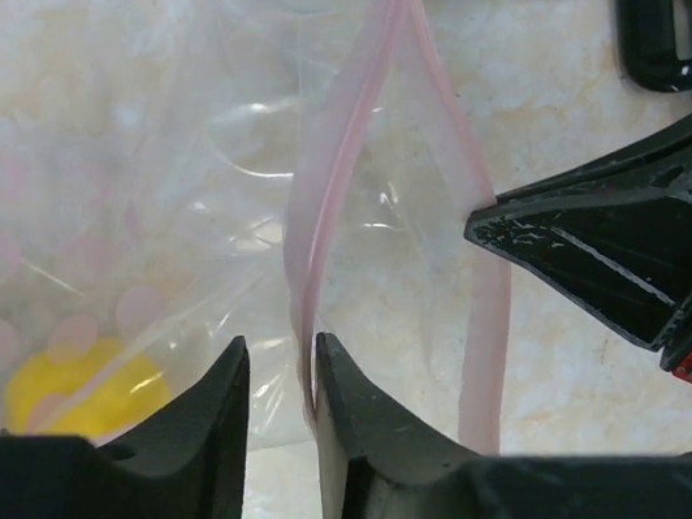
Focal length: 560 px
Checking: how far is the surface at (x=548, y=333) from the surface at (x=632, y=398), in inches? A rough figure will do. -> 3in.
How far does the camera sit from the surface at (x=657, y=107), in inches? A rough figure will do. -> 16in.
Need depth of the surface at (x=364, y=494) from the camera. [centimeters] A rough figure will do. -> 7cm.
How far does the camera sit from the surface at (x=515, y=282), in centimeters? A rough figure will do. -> 37cm.
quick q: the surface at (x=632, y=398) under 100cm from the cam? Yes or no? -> Yes.
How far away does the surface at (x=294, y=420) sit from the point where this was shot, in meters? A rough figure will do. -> 0.33m.
